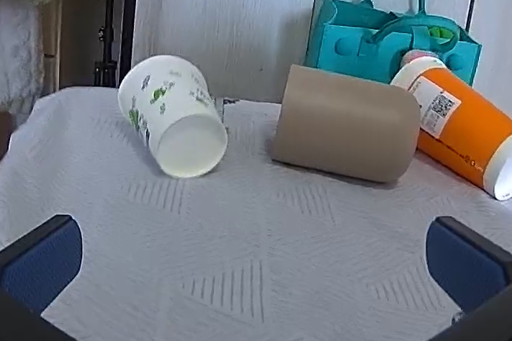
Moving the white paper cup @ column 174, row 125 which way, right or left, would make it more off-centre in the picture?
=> left
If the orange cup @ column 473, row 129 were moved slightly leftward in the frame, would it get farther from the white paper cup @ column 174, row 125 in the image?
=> no
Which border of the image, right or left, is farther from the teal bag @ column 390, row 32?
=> left
